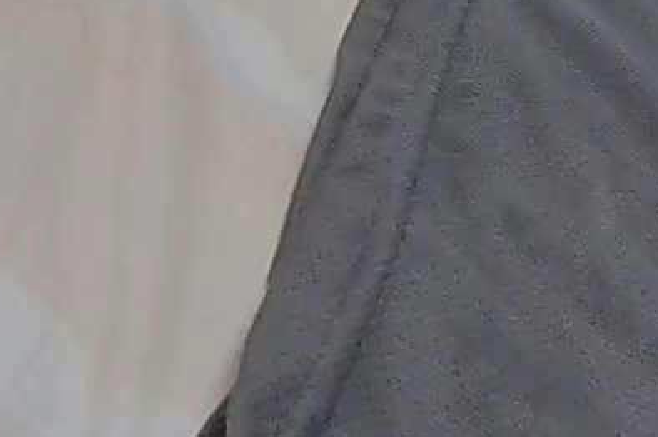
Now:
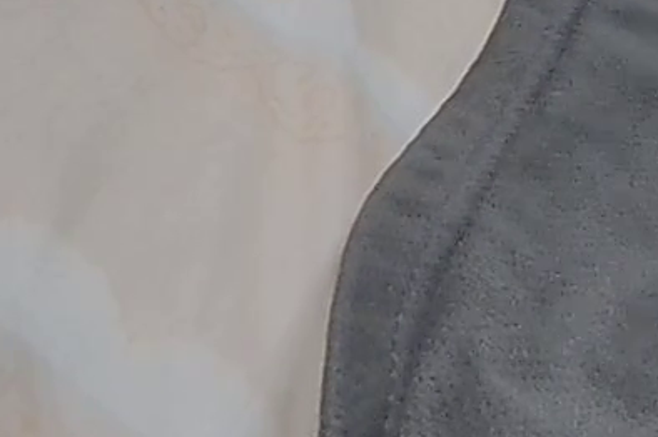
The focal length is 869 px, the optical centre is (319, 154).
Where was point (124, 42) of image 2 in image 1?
out of view
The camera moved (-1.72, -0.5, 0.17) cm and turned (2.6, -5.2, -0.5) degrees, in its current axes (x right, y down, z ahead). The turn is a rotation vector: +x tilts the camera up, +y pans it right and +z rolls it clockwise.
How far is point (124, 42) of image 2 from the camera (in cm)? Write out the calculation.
Same point in image 1: out of view, so can't triangulate
Depth by eye ≈ 14.7 cm
